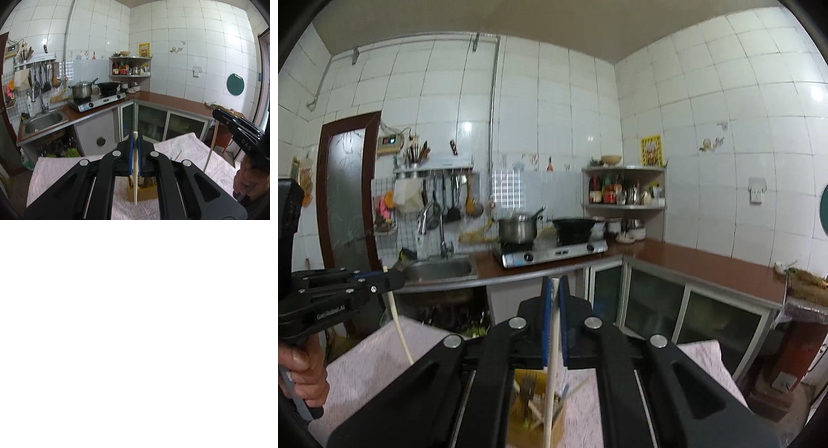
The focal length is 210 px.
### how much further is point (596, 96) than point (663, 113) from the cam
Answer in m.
roughly 0.34 metres

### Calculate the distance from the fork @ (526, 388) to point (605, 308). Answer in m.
roughly 1.32 metres

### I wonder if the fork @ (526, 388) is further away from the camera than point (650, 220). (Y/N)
N

